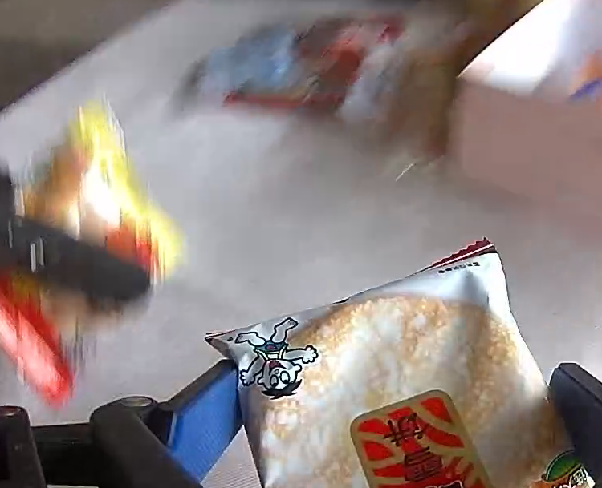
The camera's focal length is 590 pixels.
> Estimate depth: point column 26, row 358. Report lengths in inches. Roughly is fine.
7 in.
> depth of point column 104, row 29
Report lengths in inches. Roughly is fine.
31 in.
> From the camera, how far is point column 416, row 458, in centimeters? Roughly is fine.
11 cm.
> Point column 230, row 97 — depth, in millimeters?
397 mm.
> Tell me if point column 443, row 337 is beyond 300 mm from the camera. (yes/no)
No.
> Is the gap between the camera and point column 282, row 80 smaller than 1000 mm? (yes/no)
Yes.
